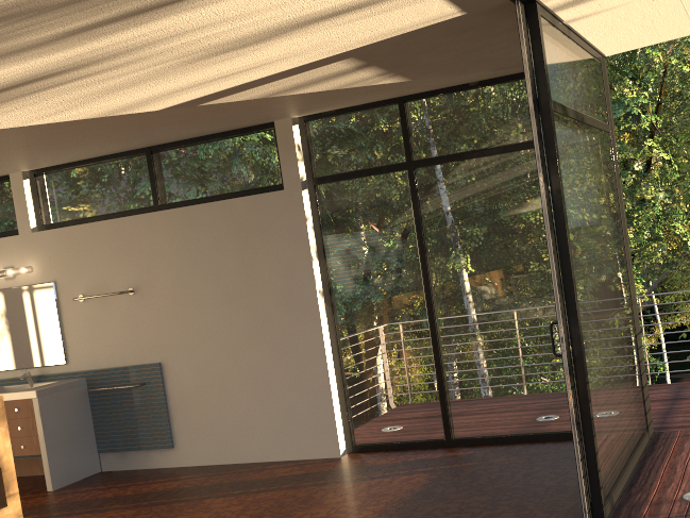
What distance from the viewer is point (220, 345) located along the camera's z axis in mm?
7212

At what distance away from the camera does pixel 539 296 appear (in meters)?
6.23

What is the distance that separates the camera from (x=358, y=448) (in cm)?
688

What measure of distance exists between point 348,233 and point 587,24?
2.40 meters

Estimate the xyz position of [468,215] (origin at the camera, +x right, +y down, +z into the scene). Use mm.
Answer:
(848, -300, 6417)

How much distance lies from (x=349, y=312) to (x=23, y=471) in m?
3.27

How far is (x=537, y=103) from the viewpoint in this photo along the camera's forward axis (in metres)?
4.34

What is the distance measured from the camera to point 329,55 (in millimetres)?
4409

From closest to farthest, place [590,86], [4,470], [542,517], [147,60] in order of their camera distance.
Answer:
[147,60] → [542,517] → [4,470] → [590,86]

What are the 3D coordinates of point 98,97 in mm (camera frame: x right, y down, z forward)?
(-1026, -677, 4126)

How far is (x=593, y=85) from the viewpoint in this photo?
216 inches

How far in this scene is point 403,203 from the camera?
6617mm

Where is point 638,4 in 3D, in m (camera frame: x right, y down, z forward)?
(1.60, -1.39, 5.03)

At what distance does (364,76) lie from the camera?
4944 mm

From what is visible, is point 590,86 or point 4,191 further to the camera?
point 4,191

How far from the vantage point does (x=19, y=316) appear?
799 centimetres

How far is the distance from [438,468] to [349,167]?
7.29 feet

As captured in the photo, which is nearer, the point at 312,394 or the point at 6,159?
the point at 6,159

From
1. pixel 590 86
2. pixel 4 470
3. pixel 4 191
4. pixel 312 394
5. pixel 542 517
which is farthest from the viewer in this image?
pixel 4 191

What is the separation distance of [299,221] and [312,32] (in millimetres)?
2939

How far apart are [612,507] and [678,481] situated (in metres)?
0.53

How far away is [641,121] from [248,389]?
18.2 meters

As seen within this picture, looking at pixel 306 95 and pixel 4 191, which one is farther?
pixel 4 191
